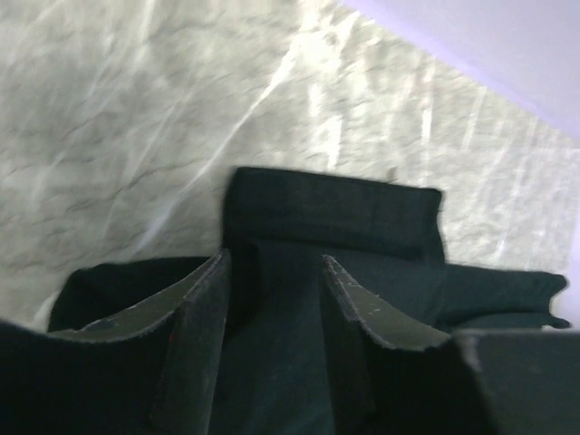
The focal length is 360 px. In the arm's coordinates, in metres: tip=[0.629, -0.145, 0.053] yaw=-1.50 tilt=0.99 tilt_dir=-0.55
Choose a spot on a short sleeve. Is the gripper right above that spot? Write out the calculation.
Short sleeve: pixel (335, 210)
Going straight down, the gripper lands at: (241, 251)
Gap right in the image ≈ 0.064 m
Gap up in the image ≈ 0.015 m
Image right, in the arm's axes = (cos(yaw), sin(yaw)) = (cos(-1.50), sin(-1.50)) = (0.071, -0.997)
Image up, in the arm's axes = (-sin(yaw), cos(yaw)) = (0.997, 0.071)
Move = gap right · image right + gap up · image up = 0.064 · (0.071, -0.997) + 0.015 · (0.997, 0.071) = (0.019, -0.063) m
Goal = tip + move = (0.629, -0.145) + (0.019, -0.063) = (0.648, -0.208) m
Length of the move = √(0.019² + (-0.063)²) = 0.066 m
Lined up (within 0.02 m)? 0.066 ≥ 0.02, so no
